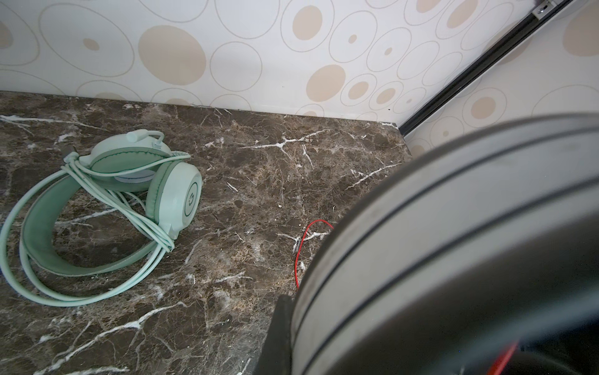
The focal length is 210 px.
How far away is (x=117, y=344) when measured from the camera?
0.271m

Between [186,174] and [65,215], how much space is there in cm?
18.4

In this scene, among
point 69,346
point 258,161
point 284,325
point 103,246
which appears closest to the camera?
point 284,325

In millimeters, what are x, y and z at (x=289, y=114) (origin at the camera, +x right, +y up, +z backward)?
(-21, 187, -575)

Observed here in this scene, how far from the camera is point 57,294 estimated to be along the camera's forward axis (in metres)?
0.261

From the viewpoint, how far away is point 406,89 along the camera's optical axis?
0.631 metres

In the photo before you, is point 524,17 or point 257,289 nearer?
point 257,289

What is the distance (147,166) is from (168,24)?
0.712 feet

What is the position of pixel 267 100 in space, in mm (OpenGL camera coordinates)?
(-71, 202, -520)

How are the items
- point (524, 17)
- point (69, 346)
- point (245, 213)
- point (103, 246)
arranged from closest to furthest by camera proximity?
point (69, 346) → point (103, 246) → point (245, 213) → point (524, 17)

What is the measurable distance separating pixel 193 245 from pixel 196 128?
0.751ft

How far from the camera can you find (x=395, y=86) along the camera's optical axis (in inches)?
23.89

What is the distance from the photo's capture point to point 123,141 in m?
0.280

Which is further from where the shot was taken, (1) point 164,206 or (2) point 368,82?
(2) point 368,82

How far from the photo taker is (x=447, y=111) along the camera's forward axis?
0.698m

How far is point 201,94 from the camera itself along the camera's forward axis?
45.2 centimetres

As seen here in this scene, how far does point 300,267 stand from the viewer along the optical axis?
1.345ft

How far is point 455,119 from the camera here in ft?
2.231

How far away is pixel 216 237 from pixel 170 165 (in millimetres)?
139

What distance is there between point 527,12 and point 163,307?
0.952 m

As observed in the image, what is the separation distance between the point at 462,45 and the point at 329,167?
448 mm

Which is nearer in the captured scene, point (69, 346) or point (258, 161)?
point (69, 346)

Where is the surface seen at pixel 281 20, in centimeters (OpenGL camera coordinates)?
(-2.7, 27.7, -37.1)
